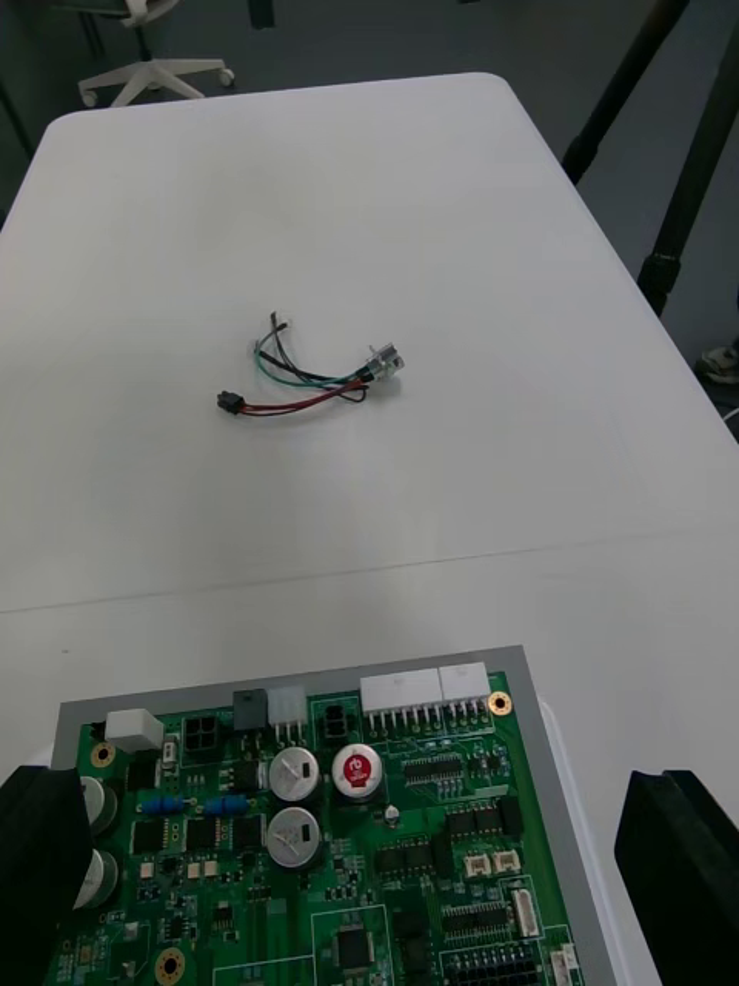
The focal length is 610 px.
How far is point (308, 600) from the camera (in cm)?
43.0
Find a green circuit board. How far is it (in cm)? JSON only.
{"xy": [454, 857], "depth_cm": 20.9}
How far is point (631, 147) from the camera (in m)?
2.302
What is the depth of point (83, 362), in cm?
59.6
